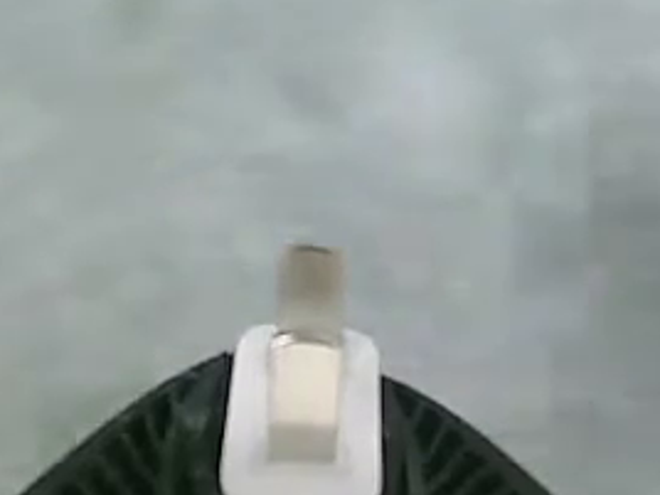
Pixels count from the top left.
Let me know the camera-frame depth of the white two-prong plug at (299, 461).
Approx. 0.119 m.
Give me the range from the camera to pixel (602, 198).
Approx. 0.193 m.
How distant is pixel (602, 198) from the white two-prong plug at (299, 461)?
Approx. 0.095 m.
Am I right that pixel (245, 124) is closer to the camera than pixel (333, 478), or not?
No.
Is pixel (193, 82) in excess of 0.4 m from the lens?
No.
